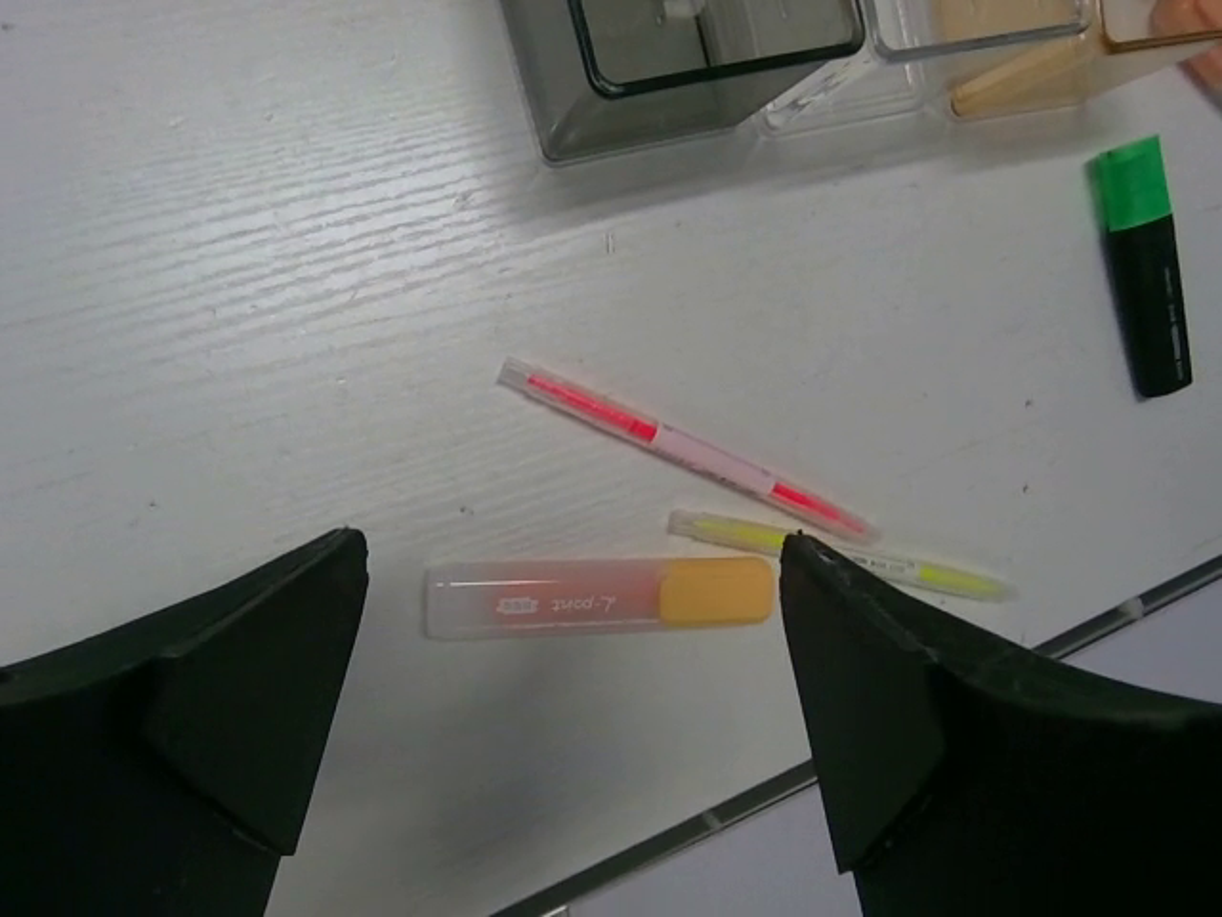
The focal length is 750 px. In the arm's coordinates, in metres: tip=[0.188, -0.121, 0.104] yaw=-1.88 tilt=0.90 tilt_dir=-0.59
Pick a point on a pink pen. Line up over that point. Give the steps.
Pink pen: pixel (558, 392)
Where the gripper would land: (482, 508)
Error right in the picture ≈ 0.024 m
Error up in the picture ≈ 0.037 m
Picture right, in the arm's axes = (cos(yaw), sin(yaw)) = (cos(-1.88), sin(-1.88)) = (-0.304, -0.953)
Picture up, in the arm's axes = (-sin(yaw), cos(yaw)) = (0.953, -0.304)
Move = error right × picture right + error up × picture up = 0.024 × (-0.304, -0.953) + 0.037 × (0.953, -0.304) = (0.028, -0.034) m
New position = tip + move = (0.188, -0.121) + (0.028, -0.034) = (0.216, -0.155) m
Length of the move = √(0.028² + (-0.034)²) = 0.044 m
Lined up already (within 0.02 m)? 0.044 ≥ 0.02, so no
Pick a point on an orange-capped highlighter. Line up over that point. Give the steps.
Orange-capped highlighter: pixel (503, 597)
Where the gripper would land: (482, 508)
Error right in the picture ≈ 0.006 m
Error up in the picture ≈ -0.029 m
Picture right, in the arm's axes = (cos(yaw), sin(yaw)) = (cos(-1.88), sin(-1.88)) = (-0.304, -0.953)
Picture up, in the arm's axes = (-sin(yaw), cos(yaw)) = (0.953, -0.304)
Move = error right × picture right + error up × picture up = 0.006 × (-0.304, -0.953) + (-0.029) × (0.953, -0.304) = (-0.029, 0.003) m
New position = tip + move = (0.188, -0.121) + (-0.029, 0.003) = (0.159, -0.118) m
Length of the move = √((-0.029)² + 0.003²) = 0.029 m
Lined up already (within 0.02 m)? 0.029 ≥ 0.02, so no
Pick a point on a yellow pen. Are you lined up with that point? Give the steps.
Yellow pen: pixel (715, 530)
Where the gripper would land: (482, 508)
Error right in the picture ≈ 0.082 m
Error up in the picture ≈ -0.010 m
Picture right, in the arm's axes = (cos(yaw), sin(yaw)) = (cos(-1.88), sin(-1.88)) = (-0.304, -0.953)
Picture up, in the arm's axes = (-sin(yaw), cos(yaw)) = (0.953, -0.304)
Move = error right × picture right + error up × picture up = 0.082 × (-0.304, -0.953) + (-0.010) × (0.953, -0.304) = (-0.034, -0.075) m
New position = tip + move = (0.188, -0.121) + (-0.034, -0.075) = (0.154, -0.196) m
Length of the move = √((-0.034)² + (-0.075)²) = 0.082 m
Lined up (within 0.02 m)? 0.082 ≥ 0.02, so no
